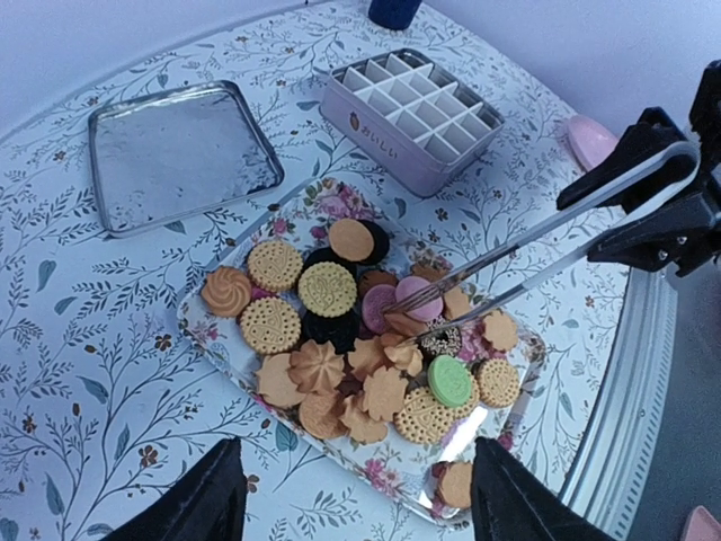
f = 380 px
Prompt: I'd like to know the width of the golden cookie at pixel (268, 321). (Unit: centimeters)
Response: 4.6 cm

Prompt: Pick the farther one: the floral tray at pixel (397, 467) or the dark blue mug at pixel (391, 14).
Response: the dark blue mug

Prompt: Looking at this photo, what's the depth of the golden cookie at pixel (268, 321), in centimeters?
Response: 29.2 cm

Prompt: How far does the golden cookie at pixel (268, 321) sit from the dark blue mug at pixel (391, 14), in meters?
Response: 0.589 m

